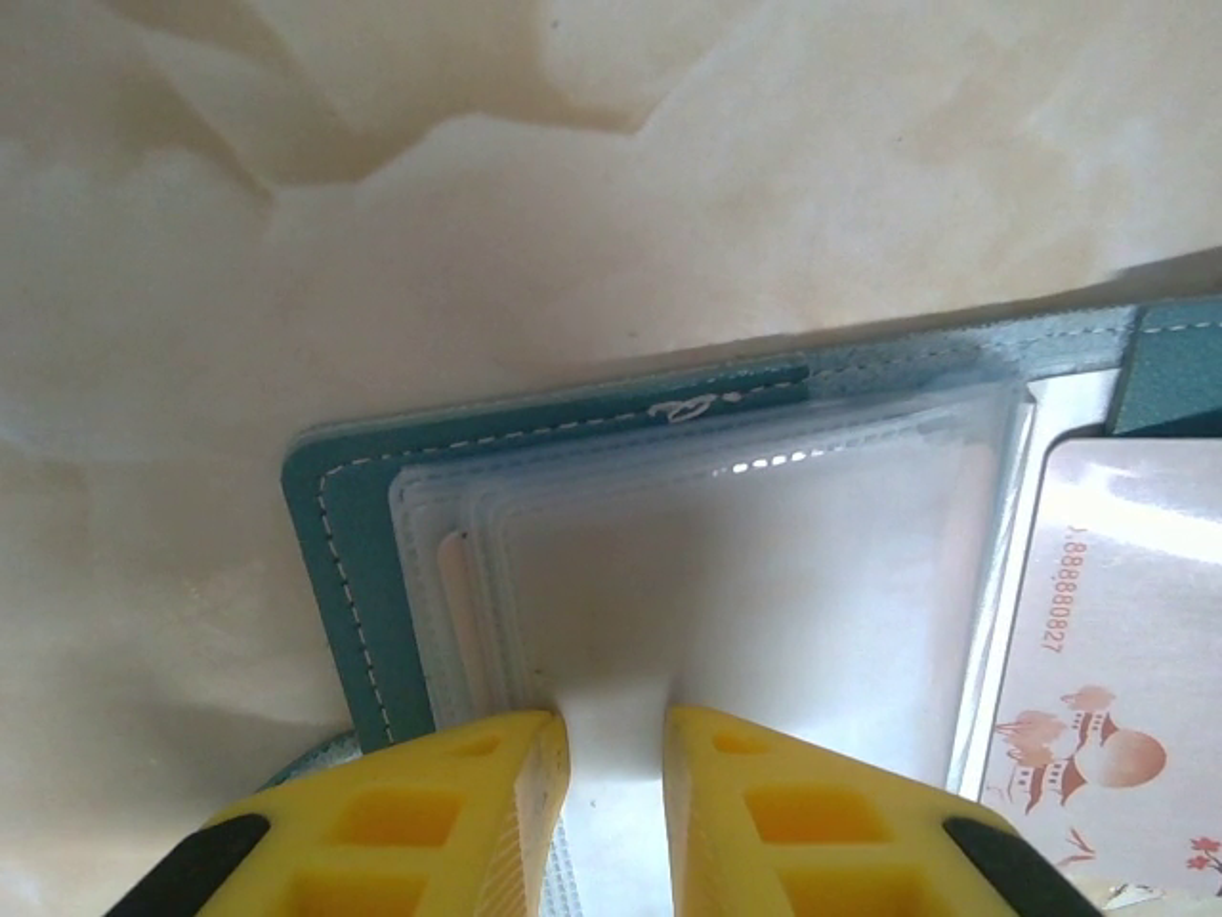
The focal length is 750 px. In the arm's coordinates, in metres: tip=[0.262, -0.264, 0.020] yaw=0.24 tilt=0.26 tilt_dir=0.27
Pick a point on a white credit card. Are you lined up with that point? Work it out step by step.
White credit card: at (1104, 746)
Where the gripper would land: (604, 739)
Error right in the image ≈ 0.079 m
Error up in the image ≈ -0.017 m
Image right, in the arm's axes = (cos(yaw), sin(yaw)) = (cos(0.24), sin(0.24)) = (0.971, 0.238)
Image up, in the arm's axes = (-sin(yaw), cos(yaw)) = (-0.238, 0.971)
Move = error right * image right + error up * image up = 0.079 * (0.971, 0.238) + (-0.017) * (-0.238, 0.971) = (0.081, 0.002) m
Goal = tip + move = (0.262, -0.264) + (0.081, 0.002) = (0.343, -0.262) m
Distance to move = sqrt(0.081^2 + 0.002^2) = 0.081 m
Lined up (within 0.02 m)? 0.081 >= 0.02, so no
